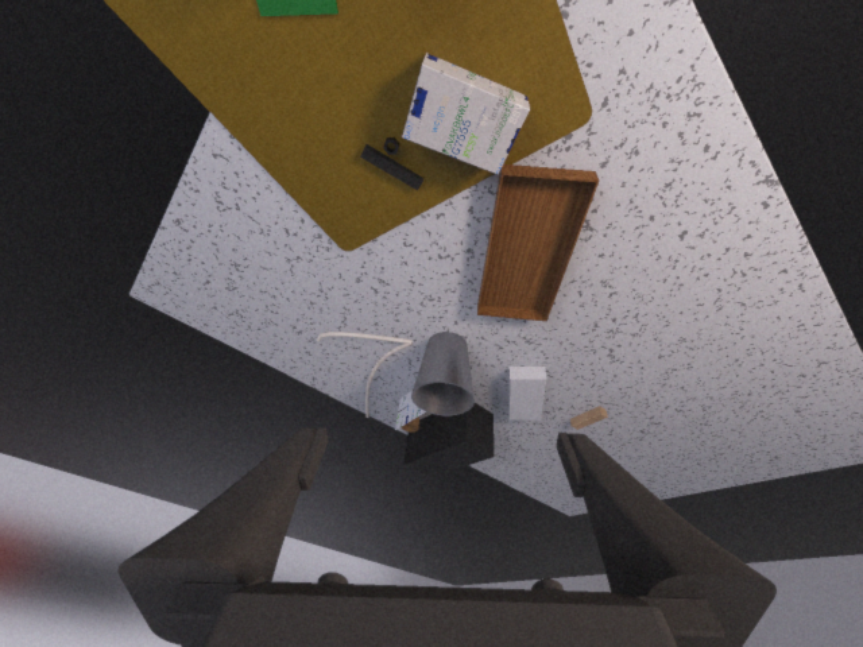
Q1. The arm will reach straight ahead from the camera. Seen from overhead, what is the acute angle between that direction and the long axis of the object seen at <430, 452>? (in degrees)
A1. 38°

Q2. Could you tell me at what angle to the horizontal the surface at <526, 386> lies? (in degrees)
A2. 1°

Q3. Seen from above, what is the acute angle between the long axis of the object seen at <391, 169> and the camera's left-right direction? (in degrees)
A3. 30°

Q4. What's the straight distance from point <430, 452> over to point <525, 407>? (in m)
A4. 0.178 m

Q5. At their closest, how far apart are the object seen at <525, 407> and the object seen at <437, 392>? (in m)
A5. 0.072 m

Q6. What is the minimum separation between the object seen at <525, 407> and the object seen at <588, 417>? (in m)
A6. 0.063 m

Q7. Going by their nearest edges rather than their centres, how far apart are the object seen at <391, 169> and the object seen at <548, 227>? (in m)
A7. 0.073 m

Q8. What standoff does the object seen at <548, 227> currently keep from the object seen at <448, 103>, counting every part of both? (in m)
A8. 0.007 m

